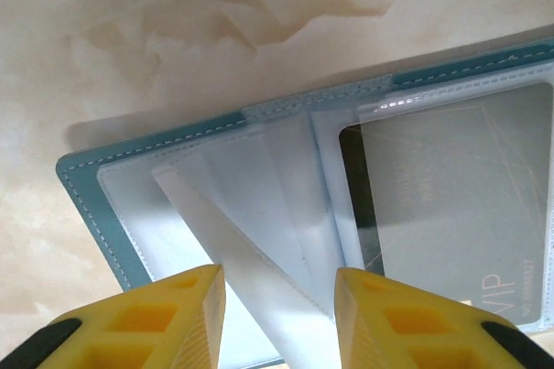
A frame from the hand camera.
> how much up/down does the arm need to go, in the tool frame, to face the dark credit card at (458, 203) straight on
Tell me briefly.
Shift 0.4 inches up to line up.
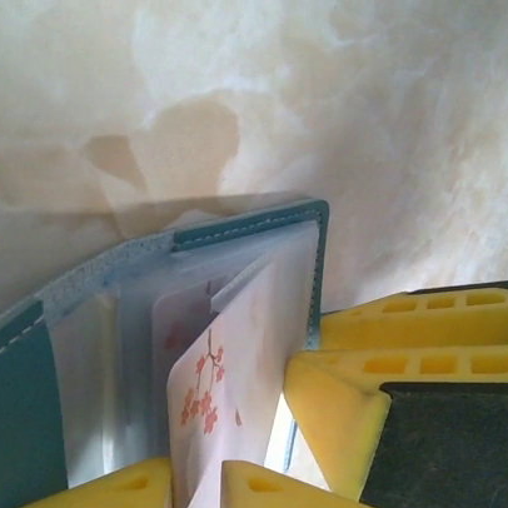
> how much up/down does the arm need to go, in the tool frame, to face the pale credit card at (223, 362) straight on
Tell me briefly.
Shift 0.6 inches up to line up.
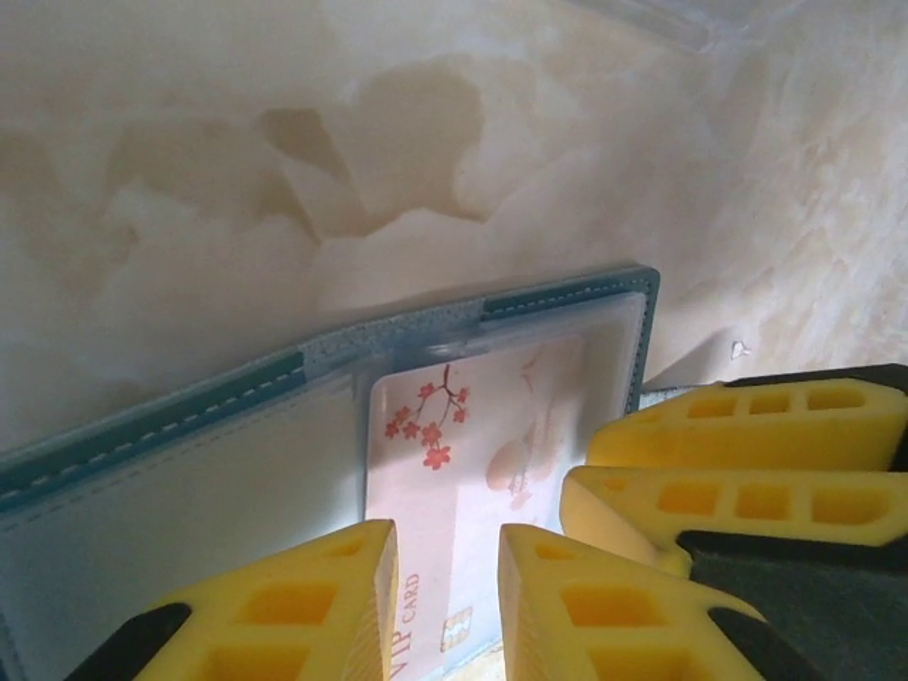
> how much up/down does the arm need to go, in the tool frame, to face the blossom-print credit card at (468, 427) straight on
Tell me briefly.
Shift 0.1 inches up to line up.
